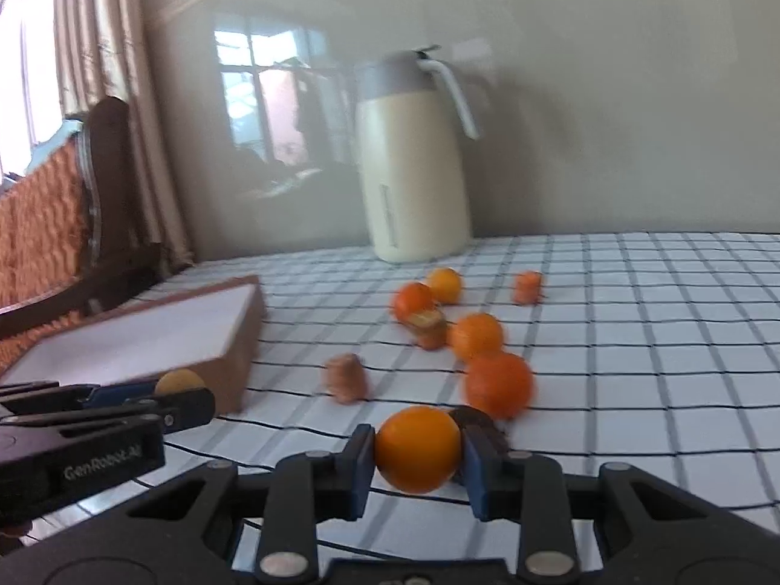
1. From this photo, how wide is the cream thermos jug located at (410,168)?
129 mm
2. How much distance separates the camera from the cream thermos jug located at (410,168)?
523 mm
